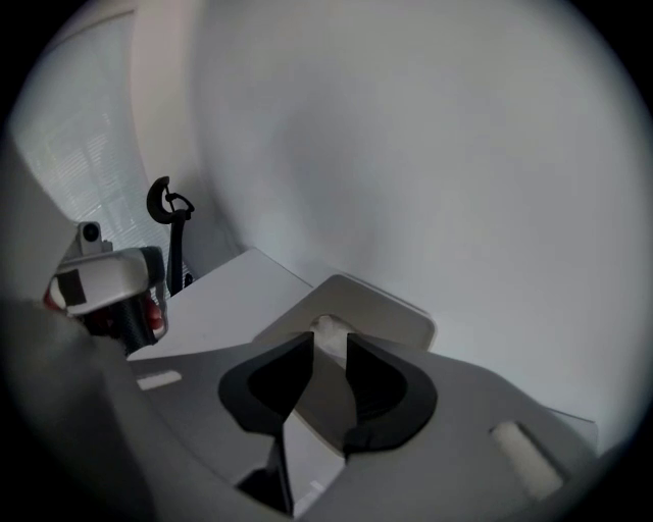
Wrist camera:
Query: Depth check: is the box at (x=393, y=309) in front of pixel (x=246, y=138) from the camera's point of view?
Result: Yep
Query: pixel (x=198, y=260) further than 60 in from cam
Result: Nope
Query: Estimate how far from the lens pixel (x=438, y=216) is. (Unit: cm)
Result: It's 9.0 cm away.
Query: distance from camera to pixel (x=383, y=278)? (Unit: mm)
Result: Roughly 152 mm.
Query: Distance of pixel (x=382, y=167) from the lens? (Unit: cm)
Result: It's roughly 10.0 cm from the lens.
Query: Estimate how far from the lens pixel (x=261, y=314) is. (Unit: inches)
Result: Approximately 9.8 in.
